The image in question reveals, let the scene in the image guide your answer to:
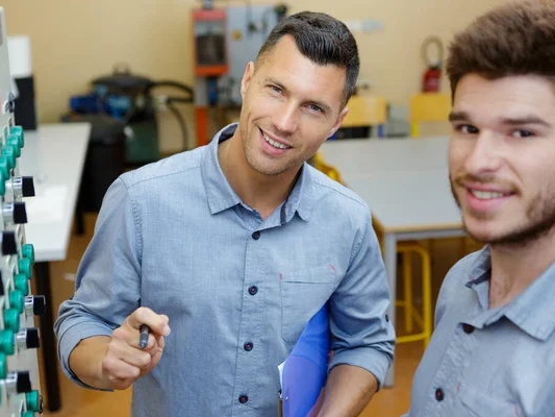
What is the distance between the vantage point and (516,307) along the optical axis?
3.32 ft

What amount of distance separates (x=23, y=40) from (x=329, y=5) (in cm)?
291

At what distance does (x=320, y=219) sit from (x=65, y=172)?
229 cm

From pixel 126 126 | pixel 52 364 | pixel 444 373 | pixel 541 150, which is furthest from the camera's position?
pixel 126 126

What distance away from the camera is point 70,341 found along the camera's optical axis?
1.36 m

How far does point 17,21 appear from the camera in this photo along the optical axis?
5.62 meters

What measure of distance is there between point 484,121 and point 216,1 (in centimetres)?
522

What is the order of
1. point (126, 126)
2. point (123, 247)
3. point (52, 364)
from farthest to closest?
1. point (126, 126)
2. point (52, 364)
3. point (123, 247)

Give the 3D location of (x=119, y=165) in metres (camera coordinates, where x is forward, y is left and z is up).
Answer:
(4.83, 1.13, 0.31)

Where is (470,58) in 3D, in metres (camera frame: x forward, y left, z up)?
(0.99, -0.28, 0.22)

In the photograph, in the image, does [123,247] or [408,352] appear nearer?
[123,247]

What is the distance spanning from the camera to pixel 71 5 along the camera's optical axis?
5.69 meters

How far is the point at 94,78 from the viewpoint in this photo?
19.2 ft

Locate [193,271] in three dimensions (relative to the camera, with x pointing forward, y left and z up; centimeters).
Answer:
(142, 18, -13)

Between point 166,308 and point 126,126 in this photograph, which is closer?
point 166,308

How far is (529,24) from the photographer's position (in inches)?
37.6

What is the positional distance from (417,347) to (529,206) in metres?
2.71

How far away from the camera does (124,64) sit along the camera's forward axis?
19.2ft

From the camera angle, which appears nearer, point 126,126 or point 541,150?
point 541,150

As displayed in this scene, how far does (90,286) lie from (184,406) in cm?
32

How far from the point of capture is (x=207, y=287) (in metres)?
1.42

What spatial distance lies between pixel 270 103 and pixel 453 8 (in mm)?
5251

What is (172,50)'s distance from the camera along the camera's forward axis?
232 inches
